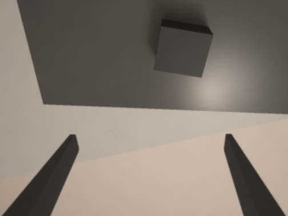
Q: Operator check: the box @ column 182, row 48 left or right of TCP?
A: right
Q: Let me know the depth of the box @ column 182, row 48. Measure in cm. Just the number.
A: 39.2
